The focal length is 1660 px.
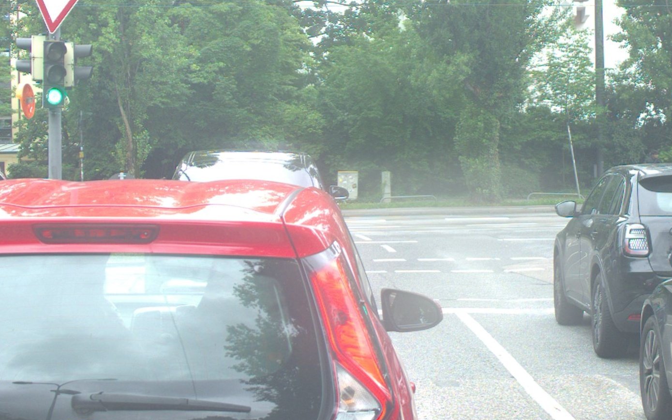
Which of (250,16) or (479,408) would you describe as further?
(250,16)

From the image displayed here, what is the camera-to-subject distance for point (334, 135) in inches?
2367

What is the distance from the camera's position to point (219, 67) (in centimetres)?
5843

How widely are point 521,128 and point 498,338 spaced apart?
149 feet

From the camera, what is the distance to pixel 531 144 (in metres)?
59.1

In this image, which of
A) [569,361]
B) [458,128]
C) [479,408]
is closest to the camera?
[479,408]

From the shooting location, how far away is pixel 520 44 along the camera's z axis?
53.7 meters

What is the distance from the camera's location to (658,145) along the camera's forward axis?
195 feet

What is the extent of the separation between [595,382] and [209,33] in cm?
4927

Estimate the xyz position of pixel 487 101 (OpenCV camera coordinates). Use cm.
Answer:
(484, -342, 5285)

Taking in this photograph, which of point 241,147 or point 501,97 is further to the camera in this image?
point 241,147

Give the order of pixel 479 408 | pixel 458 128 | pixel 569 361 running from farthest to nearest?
pixel 458 128 → pixel 569 361 → pixel 479 408

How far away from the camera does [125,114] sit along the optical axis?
58515 mm

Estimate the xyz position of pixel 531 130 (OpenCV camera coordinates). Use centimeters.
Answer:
(698, -282, 5930)

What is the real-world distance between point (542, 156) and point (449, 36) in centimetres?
1048

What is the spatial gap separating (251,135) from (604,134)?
12.9 m

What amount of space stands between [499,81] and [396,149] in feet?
31.6

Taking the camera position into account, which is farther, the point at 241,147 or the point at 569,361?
the point at 241,147

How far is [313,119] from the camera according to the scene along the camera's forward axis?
5987cm

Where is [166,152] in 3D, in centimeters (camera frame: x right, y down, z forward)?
(-627, -212, 6136)

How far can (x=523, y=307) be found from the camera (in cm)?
1744

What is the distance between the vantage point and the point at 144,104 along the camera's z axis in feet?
174

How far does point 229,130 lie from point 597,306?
4742cm
